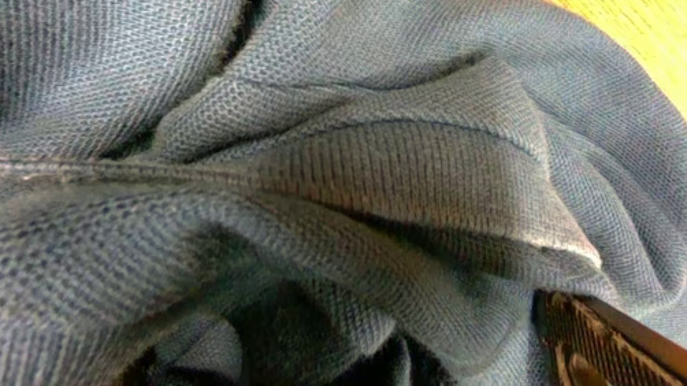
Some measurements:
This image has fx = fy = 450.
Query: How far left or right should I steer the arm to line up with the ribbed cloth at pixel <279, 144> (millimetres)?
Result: left: 11 mm
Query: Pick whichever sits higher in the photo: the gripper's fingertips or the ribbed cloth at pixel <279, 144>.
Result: the ribbed cloth at pixel <279, 144>
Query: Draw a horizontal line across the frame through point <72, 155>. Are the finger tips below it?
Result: yes
